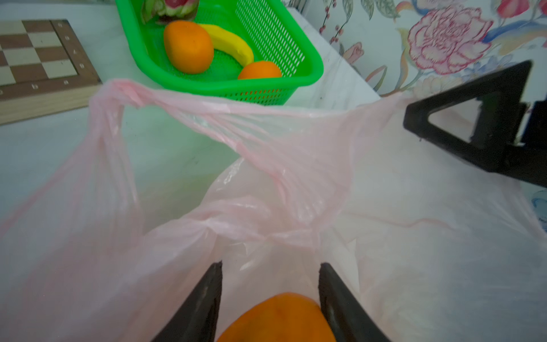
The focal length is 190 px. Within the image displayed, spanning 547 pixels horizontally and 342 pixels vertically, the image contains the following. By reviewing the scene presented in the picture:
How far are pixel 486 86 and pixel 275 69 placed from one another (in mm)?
238

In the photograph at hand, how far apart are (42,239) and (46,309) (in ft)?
0.184

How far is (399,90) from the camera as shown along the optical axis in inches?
22.06

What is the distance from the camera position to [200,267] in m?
0.206

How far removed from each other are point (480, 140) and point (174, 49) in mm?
367

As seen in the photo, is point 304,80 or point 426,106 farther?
point 304,80

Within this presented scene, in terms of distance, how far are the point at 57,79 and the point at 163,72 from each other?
0.459 feet

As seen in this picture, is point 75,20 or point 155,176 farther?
point 75,20

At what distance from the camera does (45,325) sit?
15.3cm

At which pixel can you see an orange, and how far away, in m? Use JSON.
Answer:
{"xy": [278, 316], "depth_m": 0.082}

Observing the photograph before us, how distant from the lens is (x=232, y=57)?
38.6 cm

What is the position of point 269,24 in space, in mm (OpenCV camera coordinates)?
(-3, -258, 373)

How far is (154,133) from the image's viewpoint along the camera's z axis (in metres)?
0.263

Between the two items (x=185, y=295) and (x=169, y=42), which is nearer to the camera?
(x=185, y=295)

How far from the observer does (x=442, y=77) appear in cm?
48.3

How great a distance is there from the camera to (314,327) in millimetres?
78

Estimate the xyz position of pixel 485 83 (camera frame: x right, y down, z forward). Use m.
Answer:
(0.135, -0.048, 0.120)

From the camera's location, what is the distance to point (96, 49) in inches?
11.56
